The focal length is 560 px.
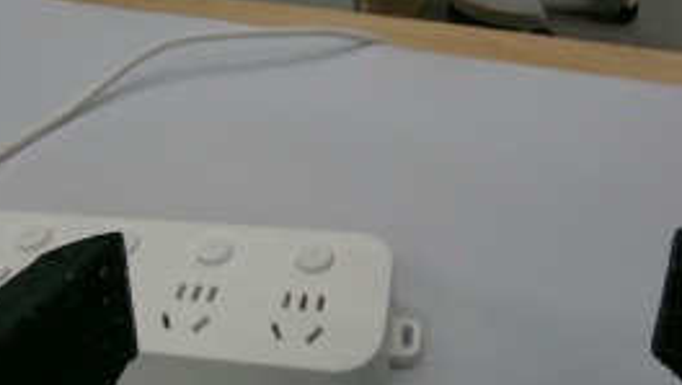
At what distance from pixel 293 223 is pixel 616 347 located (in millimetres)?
154

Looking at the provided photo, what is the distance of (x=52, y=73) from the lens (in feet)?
1.436

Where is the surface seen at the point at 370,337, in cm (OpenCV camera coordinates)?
(1.0, 5.0, 19.1)

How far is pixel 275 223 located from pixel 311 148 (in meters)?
0.067

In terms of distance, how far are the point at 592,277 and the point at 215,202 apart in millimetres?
188

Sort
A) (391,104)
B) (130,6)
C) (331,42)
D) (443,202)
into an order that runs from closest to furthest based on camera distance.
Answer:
(443,202)
(391,104)
(331,42)
(130,6)

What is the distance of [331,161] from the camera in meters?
0.321

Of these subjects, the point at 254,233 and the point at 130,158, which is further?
the point at 130,158

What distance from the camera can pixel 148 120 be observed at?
373 mm

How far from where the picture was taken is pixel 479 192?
0.960 ft

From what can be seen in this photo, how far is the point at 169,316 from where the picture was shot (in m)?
0.204

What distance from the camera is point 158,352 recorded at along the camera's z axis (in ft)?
0.630

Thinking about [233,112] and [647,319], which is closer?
[647,319]

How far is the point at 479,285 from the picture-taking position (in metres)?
0.243

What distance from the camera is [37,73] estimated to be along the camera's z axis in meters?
0.440

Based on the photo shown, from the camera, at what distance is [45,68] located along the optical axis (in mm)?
444

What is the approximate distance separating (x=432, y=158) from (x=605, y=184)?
0.298 ft

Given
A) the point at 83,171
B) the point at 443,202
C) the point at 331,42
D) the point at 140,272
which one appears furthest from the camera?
the point at 331,42

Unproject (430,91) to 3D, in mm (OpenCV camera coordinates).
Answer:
(59, -66, 377)

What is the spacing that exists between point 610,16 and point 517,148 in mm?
1835

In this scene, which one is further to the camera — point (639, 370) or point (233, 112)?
point (233, 112)

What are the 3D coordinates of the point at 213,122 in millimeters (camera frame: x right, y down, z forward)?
(-82, -44, 363)

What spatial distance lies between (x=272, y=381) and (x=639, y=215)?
19.4 centimetres
